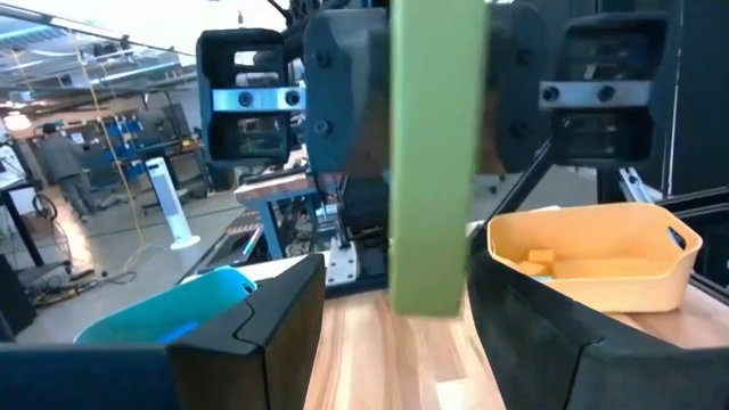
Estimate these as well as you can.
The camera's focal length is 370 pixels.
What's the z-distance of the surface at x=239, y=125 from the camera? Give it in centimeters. around 16.0 cm
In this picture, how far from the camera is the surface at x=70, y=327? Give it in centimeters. around 257.3 cm
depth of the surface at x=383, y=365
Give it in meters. around 0.408 m
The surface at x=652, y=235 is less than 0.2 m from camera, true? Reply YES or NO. NO
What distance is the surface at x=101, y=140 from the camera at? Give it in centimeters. around 459.0 cm
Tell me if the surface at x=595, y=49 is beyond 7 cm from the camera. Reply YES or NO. YES
